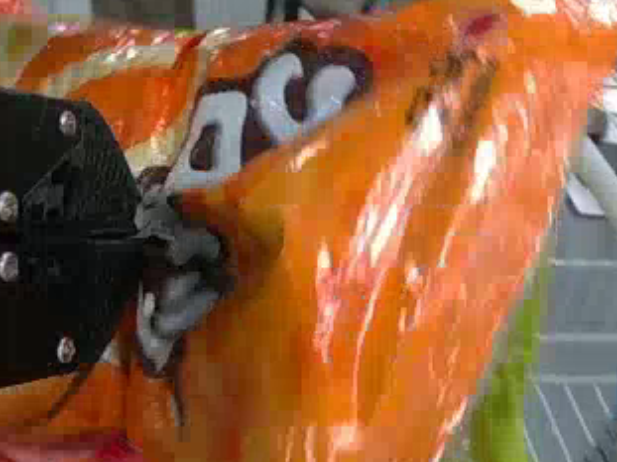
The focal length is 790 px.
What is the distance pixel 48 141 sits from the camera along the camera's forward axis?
0.482 ft

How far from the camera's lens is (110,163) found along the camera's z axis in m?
0.164

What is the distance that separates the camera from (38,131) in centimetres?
14.5

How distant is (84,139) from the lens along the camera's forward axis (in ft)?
0.511

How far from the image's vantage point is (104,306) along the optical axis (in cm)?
16.2

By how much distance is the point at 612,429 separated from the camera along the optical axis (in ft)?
1.494
